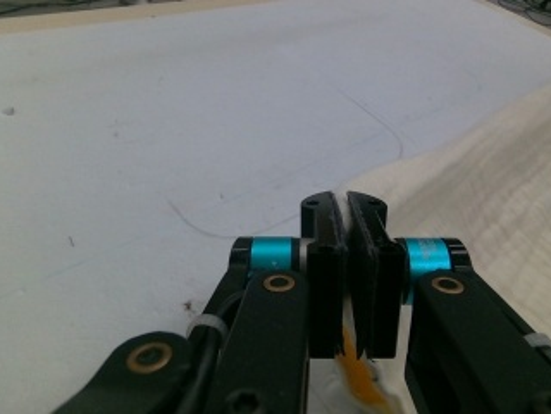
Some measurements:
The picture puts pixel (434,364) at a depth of 6.6 centimeters.
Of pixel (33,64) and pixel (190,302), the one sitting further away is pixel (33,64).
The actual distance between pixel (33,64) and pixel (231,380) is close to 26.8 centimeters.
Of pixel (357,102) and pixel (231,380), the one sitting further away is pixel (357,102).
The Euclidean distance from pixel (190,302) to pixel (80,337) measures 3.8 centimeters.
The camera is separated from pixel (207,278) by 15.4 centimeters.
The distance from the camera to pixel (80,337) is 13.4 centimeters.
